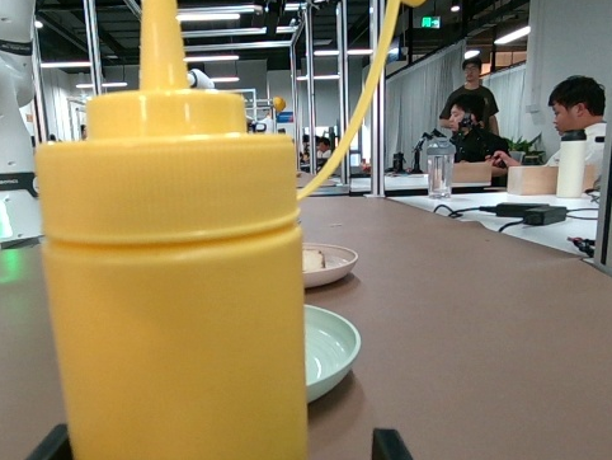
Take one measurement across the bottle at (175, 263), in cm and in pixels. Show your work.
True size: about 5.9 cm
Endpoints: (44, 272), (301, 256)
Size in the image = sqrt((301 - 44)^2 + (272 - 256)^2) = 257 px
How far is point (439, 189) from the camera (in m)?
1.71
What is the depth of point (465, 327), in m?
0.45
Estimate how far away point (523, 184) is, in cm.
164.2
